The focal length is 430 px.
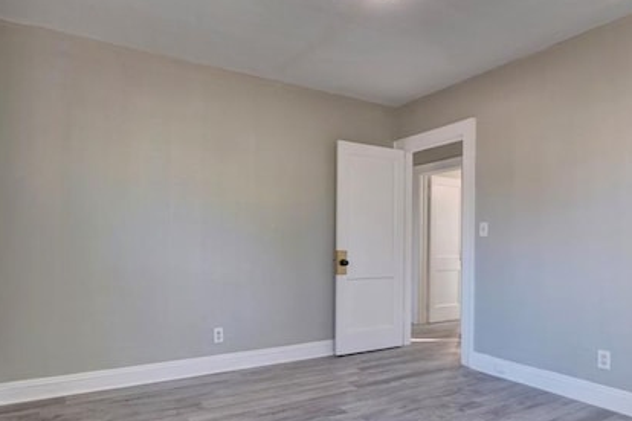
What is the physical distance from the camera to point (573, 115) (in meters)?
3.14

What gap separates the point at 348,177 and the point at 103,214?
2.22 meters

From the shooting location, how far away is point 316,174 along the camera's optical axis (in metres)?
4.32

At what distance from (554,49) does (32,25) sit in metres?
3.78

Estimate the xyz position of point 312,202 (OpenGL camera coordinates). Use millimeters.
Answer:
(-30, 69, -4272)

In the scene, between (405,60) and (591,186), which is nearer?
(591,186)

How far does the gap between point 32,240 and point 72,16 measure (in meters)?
1.55

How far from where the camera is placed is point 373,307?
436 centimetres

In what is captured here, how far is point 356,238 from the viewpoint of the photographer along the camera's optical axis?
14.2ft

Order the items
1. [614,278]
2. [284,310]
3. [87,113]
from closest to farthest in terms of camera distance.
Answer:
[614,278], [87,113], [284,310]

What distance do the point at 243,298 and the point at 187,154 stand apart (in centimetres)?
132

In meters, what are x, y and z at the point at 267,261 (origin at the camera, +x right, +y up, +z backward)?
(-0.44, -0.49, -3.97)

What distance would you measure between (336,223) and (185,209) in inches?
57.3

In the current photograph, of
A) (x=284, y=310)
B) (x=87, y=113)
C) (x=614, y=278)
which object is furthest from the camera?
(x=284, y=310)

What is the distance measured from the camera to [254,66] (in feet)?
12.5

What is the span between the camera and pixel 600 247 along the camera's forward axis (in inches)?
114

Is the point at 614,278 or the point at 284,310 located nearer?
the point at 614,278

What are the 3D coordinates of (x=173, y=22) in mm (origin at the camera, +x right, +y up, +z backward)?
(-968, 1274, -3081)

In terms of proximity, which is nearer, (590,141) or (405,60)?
(590,141)

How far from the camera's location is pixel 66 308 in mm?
3120

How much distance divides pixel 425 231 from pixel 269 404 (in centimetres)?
402

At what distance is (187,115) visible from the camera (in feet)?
12.1

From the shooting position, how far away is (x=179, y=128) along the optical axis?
3632mm
